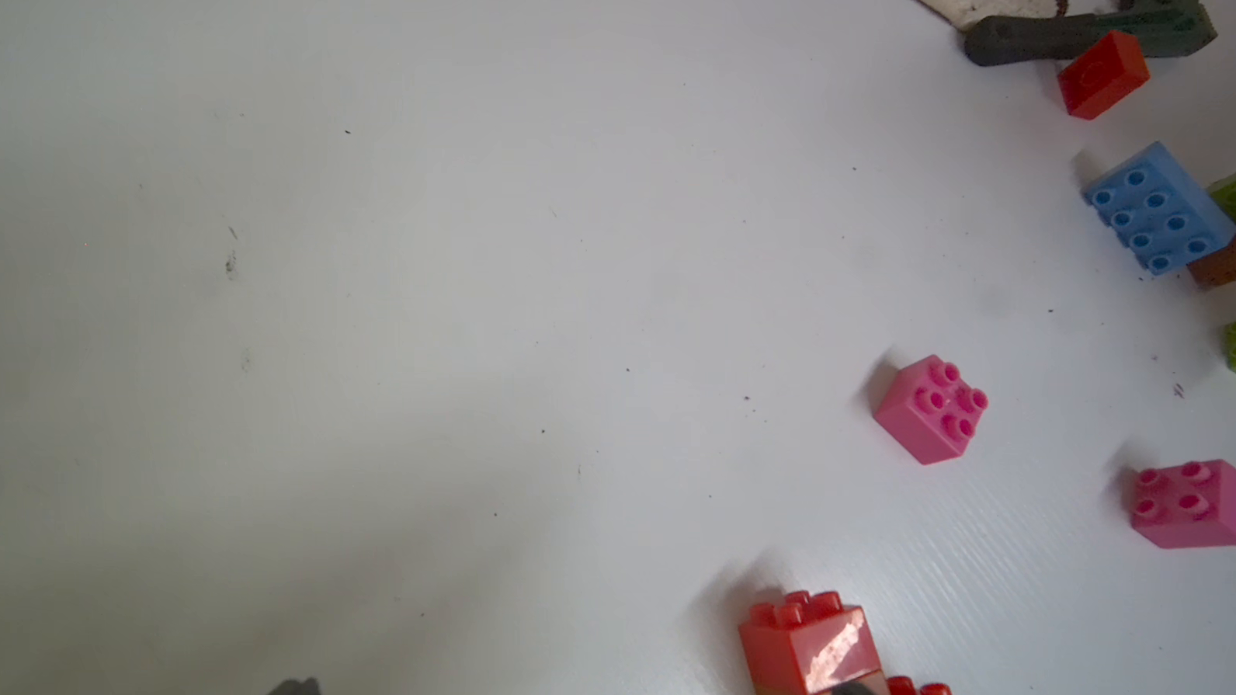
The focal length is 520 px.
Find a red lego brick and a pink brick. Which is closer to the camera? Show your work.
Red lego brick: pixel (1106, 74), depth ≈ 32.2 cm
Pink brick: pixel (930, 410), depth ≈ 21.8 cm
Compare the depths: 21.8 < 32.2
Closer: pink brick
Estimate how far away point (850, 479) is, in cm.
22.6
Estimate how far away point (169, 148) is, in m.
0.196
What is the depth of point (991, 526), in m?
0.237
